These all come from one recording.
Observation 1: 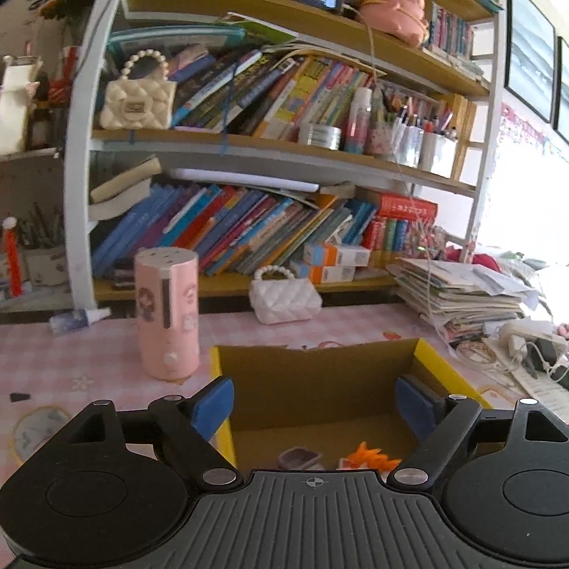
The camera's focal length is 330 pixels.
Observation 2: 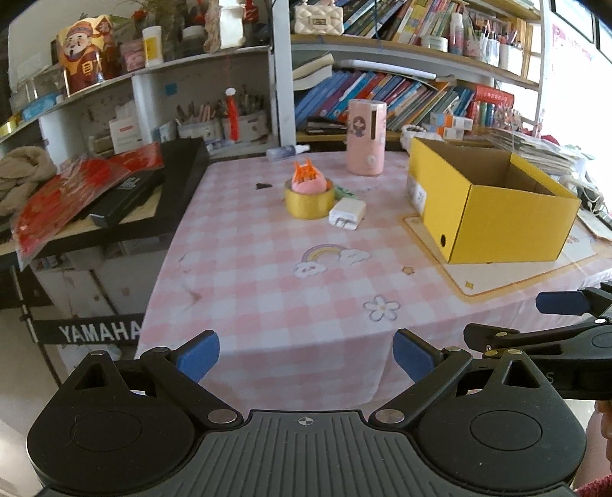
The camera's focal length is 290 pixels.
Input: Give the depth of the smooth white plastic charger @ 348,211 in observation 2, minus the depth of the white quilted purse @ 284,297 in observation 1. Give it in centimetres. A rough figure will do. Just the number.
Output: -18
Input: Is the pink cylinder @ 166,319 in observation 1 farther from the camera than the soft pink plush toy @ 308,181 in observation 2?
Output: No
